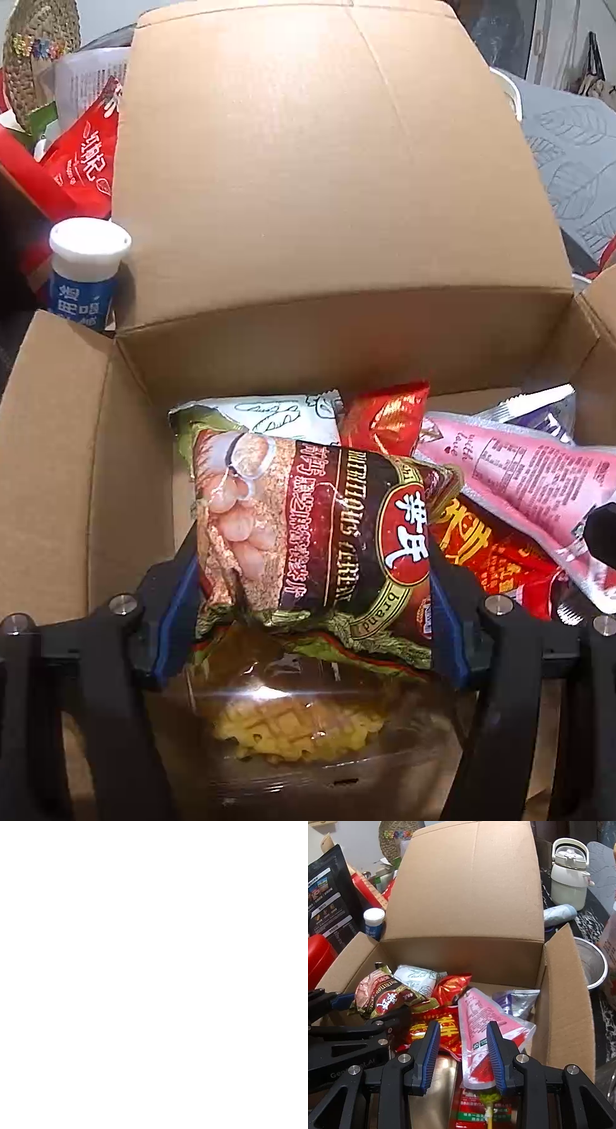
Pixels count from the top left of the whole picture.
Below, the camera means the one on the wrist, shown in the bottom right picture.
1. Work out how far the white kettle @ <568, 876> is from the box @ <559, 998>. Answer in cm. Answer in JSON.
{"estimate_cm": 33.8}
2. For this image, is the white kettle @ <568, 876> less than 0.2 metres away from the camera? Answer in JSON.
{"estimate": false}
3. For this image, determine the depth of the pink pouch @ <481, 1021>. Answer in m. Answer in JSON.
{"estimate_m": 0.154}
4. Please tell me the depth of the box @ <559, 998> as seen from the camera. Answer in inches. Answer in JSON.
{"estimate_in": 4.4}
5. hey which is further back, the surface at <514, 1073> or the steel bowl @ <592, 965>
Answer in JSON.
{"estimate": "steel bowl @ <592, 965>"}
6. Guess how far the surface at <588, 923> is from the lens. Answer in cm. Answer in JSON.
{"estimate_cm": 31.3}
